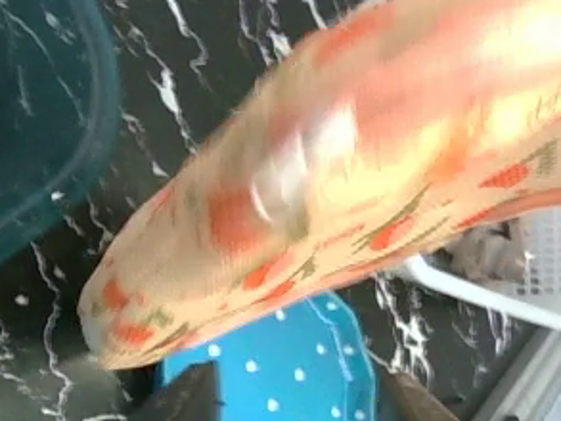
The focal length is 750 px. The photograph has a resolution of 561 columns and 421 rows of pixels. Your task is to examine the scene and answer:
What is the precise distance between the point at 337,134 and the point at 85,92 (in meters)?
0.208

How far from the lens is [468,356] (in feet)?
2.289

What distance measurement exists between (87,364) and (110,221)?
0.085 m

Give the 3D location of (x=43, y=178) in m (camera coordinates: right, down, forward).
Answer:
(-0.104, -0.013, 0.335)

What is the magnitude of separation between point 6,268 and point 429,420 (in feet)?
1.093

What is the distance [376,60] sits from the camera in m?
0.179

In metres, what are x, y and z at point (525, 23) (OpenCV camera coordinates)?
(0.056, -0.042, 0.173)

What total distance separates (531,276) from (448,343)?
0.134m

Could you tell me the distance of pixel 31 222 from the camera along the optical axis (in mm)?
320

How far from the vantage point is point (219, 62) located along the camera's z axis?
532mm

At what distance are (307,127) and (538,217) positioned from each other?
2.074 ft

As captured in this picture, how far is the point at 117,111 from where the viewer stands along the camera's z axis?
362mm

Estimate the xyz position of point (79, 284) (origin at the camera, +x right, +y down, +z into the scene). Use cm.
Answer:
(-11.3, 4.2, 42.3)

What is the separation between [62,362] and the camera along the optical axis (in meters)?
0.407

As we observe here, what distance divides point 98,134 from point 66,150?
16 mm

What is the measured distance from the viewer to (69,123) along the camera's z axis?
36.5 centimetres

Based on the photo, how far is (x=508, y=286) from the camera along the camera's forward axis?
2.472 ft

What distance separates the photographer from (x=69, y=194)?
0.333 metres
